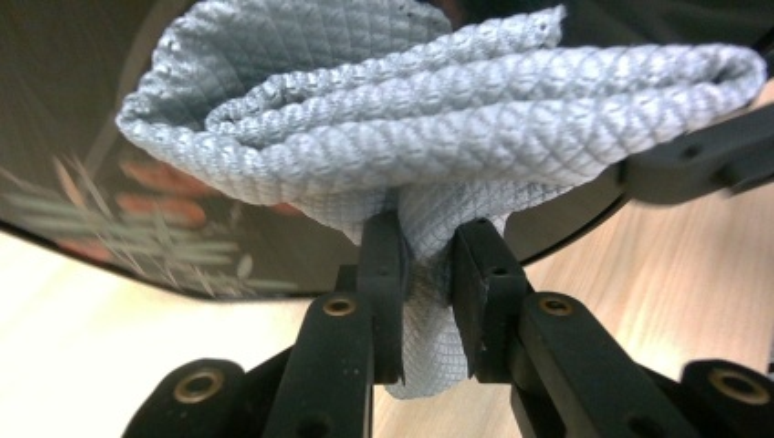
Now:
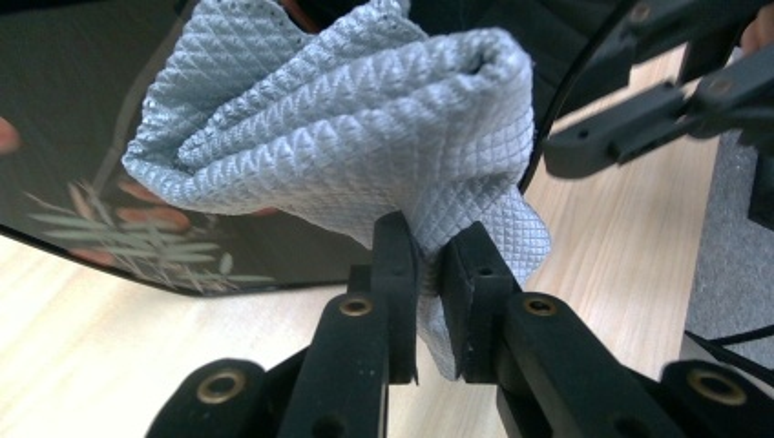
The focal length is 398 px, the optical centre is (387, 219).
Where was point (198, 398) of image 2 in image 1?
on the gripper
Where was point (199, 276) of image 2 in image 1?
[212, 279]
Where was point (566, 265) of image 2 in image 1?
[630, 291]
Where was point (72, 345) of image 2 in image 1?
[57, 348]
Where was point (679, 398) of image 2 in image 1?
on the gripper
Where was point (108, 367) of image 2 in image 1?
[98, 377]
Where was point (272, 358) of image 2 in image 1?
hidden
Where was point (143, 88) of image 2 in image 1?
[162, 29]
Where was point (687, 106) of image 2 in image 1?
out of view
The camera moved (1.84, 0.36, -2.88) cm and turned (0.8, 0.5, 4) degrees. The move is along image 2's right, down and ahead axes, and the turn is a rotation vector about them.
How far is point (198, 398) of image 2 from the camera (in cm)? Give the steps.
Same point in image 1: it moves with the camera, so can't triangulate
Estimated depth ~ 5.3 cm
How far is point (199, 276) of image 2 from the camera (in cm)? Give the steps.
Same point in image 1: (212, 279)
Lens distortion: small
Corrected for the turn = (212, 279) rotated by (-0.8, -0.5, -4) degrees = (212, 297)
Parallax in y = 297 - 276 = 21 px
Pixels from centre = 297 - 219 = 78 px
Depth = (focal length * move down - pixels from centre * move ahead) / parallax = (398 * 0.36 - 78 * (-2.88)) / 21 = (143.28 - (-224.64)) / 21 = 367.92 / 21 = 17.5 cm
